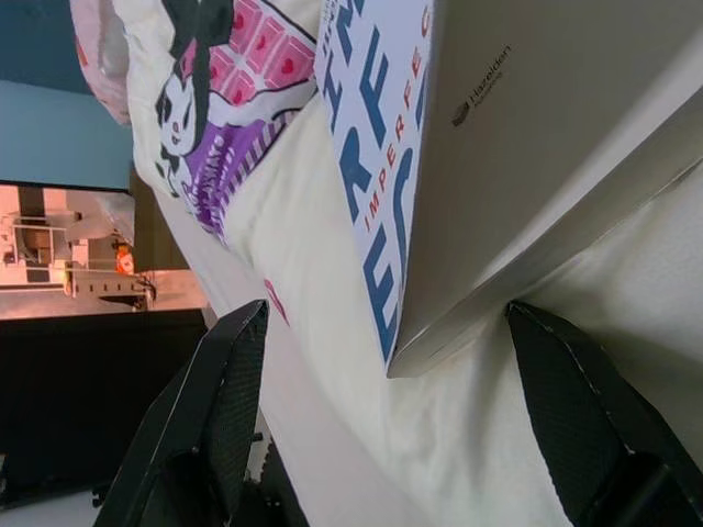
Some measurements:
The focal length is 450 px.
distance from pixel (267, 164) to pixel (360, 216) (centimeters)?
15.4

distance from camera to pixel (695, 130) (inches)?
3.0

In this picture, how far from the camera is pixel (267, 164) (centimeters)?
28.4

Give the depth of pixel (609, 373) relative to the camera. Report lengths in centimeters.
7.6

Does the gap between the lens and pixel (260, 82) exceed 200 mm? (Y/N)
Y.

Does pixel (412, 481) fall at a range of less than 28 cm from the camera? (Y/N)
Y.

